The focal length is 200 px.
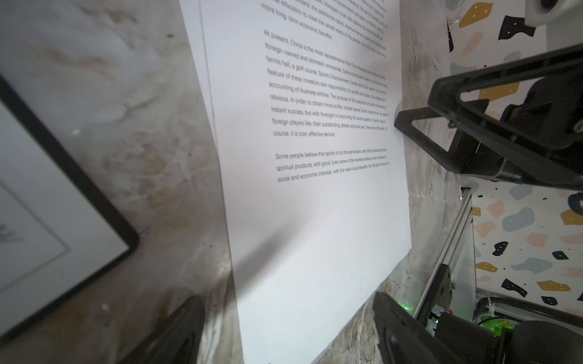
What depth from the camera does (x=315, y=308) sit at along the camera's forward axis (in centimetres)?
14.7

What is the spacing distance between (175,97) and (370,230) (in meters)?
0.178

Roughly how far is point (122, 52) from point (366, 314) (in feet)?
0.778

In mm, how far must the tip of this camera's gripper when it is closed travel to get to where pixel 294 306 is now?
45

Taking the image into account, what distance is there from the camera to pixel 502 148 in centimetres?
11.8

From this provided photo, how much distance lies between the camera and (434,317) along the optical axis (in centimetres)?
27.7

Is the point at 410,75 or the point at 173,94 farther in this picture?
the point at 410,75

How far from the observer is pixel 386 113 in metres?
0.201

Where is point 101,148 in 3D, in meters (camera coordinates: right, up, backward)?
(-0.067, 0.015, -0.074)

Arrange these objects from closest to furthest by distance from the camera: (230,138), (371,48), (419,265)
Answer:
(230,138) → (371,48) → (419,265)

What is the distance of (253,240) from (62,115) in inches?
3.44

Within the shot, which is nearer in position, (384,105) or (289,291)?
(289,291)

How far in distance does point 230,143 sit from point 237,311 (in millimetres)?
82

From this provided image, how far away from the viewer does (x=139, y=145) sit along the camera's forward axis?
8.0 centimetres

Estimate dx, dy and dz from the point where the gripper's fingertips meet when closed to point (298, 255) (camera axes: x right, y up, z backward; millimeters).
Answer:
(8, 11, -40)

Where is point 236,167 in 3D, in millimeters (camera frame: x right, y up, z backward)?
(-26, 11, -106)

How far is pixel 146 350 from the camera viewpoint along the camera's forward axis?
64 mm

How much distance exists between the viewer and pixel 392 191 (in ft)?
0.705

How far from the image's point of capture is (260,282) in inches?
4.61

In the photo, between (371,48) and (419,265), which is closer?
(371,48)

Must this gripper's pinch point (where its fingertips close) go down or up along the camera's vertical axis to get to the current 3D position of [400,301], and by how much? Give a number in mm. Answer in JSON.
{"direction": "down", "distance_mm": 70}

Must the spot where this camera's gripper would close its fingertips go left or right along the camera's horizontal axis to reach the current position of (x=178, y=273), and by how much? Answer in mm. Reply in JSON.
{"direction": "left", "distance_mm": 47}

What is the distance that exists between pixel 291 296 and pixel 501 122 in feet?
0.507

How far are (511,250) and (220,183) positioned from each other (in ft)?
2.099

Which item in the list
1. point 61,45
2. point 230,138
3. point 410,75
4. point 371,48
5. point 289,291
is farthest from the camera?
point 410,75

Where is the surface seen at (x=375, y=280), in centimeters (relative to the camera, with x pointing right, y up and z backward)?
(8.6, -8.1, -19.9)

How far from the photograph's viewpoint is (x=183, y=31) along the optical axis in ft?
0.291
